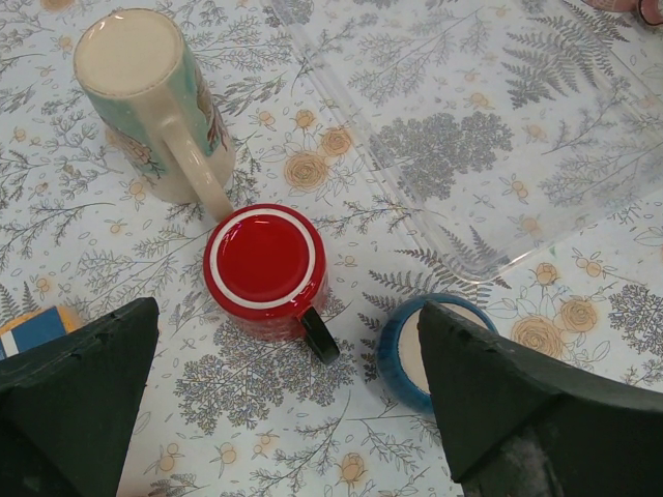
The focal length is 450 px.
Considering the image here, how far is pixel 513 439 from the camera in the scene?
0.290 feet

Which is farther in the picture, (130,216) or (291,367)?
(130,216)

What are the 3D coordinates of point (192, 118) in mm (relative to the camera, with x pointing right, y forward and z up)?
(-100, 311, 93)

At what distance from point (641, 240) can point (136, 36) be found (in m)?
0.42

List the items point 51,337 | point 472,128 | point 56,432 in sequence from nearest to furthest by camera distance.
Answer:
point 56,432, point 51,337, point 472,128

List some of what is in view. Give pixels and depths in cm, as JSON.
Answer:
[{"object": "red mug", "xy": [264, 259], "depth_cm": 29.0}]

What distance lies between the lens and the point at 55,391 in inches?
3.16

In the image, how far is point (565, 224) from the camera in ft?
1.30

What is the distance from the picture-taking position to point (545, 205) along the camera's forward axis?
15.81 inches

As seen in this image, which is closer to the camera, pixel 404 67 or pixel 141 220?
pixel 141 220

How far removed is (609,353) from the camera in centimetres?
36.2

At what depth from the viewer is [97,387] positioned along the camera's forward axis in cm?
9.8

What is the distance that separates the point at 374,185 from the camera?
0.40 meters

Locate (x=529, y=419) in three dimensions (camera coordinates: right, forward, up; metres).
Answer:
(0.035, 0.082, -0.031)

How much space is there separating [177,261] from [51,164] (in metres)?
0.17

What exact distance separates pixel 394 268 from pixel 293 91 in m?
0.20

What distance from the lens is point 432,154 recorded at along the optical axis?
41.5 cm

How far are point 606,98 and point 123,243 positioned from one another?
46.4 cm
